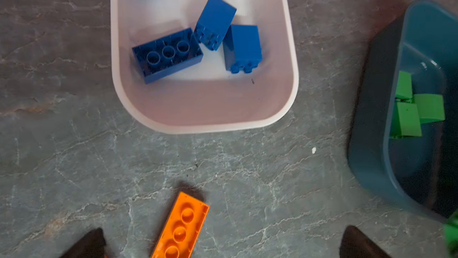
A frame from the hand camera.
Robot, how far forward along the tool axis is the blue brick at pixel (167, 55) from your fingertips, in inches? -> 7.4 inches
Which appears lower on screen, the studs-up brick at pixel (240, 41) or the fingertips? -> the fingertips
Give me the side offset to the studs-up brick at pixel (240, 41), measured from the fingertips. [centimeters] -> 2.2 centimeters to the right
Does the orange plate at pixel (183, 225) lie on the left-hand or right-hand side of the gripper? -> left
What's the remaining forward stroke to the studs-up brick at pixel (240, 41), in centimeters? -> 19.4 centimeters
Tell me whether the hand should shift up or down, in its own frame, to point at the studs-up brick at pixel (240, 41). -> up
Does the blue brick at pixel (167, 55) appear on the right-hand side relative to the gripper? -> no
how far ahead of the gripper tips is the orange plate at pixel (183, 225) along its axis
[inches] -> 3.8 inches
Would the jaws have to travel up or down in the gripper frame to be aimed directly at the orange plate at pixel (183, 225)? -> down
